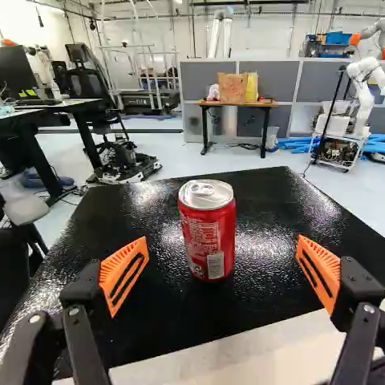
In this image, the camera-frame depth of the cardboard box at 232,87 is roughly 2.207 m.
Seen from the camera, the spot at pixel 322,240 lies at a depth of 0.247 m.
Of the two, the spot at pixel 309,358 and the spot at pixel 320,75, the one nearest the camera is the spot at pixel 309,358.
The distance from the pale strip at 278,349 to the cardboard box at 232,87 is 2.486 m.
